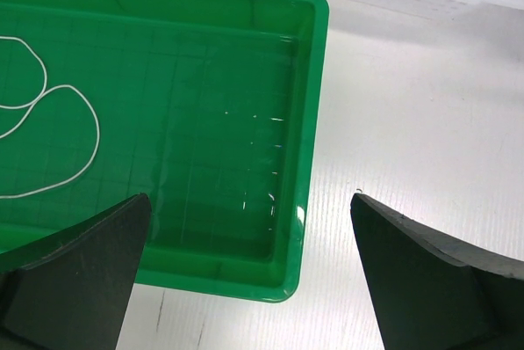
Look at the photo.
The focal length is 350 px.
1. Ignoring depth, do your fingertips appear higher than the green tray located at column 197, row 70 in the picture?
No
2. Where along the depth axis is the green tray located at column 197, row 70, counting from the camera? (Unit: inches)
13.1 inches
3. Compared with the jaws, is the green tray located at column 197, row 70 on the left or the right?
Left
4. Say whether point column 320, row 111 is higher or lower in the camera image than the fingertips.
Higher
